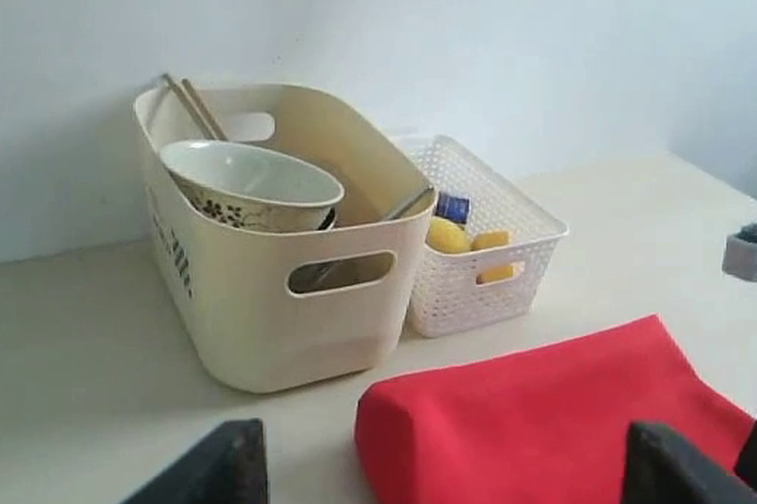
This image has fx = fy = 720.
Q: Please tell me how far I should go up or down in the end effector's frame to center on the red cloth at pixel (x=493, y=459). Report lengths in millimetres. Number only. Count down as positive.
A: 218
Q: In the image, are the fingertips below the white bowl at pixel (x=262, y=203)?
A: yes
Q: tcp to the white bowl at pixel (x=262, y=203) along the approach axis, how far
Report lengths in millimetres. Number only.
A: 343
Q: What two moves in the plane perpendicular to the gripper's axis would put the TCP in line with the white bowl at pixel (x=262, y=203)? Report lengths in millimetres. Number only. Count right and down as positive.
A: [-116, 43]
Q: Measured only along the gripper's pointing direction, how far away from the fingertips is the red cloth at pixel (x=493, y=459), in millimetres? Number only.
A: 320
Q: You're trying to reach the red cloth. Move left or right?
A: right
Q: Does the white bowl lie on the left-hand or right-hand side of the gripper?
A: left
